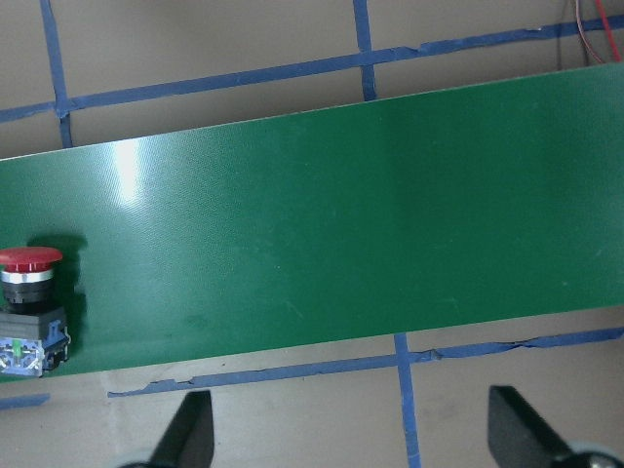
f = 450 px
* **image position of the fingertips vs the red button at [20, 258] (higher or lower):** Lower.
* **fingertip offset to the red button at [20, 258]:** Left: 195 mm, up: 31 mm and forward: 121 mm.
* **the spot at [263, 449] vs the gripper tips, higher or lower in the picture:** Lower.
